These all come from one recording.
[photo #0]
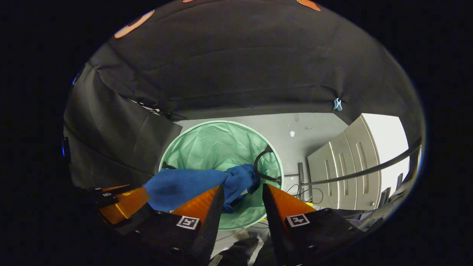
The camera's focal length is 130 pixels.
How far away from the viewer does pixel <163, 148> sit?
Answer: Around 87.6 cm.
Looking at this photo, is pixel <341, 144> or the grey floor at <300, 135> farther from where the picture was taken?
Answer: The grey floor at <300, 135>.
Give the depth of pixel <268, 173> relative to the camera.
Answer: Around 34.8 cm.
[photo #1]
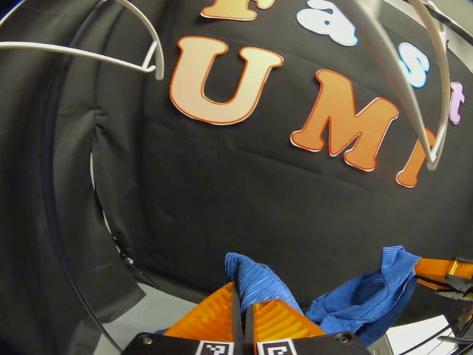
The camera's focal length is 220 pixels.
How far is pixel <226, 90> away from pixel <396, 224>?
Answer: Around 101.1 cm.
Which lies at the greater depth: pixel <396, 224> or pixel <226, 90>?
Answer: Pixel <396, 224>.
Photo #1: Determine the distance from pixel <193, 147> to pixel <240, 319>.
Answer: Around 67.4 cm.
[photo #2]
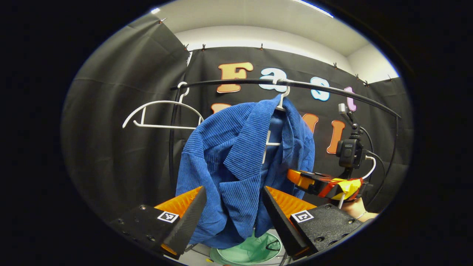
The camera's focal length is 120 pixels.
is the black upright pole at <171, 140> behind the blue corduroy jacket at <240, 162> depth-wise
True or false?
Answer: True.
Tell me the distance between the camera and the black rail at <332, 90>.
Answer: Around 21.7 cm.
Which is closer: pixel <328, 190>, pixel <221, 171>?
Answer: Pixel <328, 190>.
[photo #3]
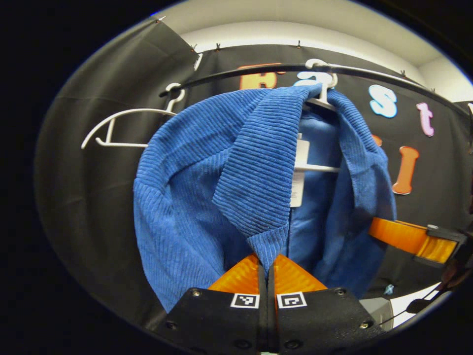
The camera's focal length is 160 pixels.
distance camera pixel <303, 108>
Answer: Around 17.9 cm.
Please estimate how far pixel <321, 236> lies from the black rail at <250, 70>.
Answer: Around 34.0 cm.
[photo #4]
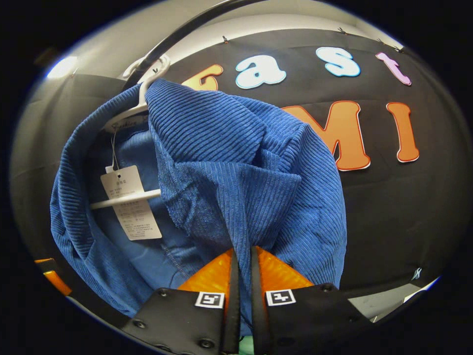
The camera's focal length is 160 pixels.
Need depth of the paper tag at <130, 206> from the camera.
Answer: Around 13.8 cm.
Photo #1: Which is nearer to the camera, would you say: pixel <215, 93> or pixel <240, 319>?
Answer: Pixel <240, 319>.
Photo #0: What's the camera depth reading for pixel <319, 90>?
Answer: Around 74.1 cm.
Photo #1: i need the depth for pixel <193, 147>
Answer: Around 71.2 cm.
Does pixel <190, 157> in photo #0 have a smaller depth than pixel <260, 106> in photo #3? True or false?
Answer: False.
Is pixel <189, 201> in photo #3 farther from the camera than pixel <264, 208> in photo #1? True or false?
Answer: False.
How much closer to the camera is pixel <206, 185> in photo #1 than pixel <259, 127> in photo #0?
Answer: 15.3 cm.
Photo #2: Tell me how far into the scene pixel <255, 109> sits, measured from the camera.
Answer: Around 21.7 cm.
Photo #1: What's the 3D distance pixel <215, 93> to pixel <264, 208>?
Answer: Around 48.5 cm.
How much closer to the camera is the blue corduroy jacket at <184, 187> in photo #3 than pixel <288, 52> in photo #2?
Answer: 66.6 cm.
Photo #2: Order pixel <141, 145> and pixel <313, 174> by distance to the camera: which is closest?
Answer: Pixel <313, 174>.
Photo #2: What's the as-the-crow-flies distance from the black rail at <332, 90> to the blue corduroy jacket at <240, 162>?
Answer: Around 31.2 cm.
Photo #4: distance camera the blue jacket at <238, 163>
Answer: Around 10.3 cm.
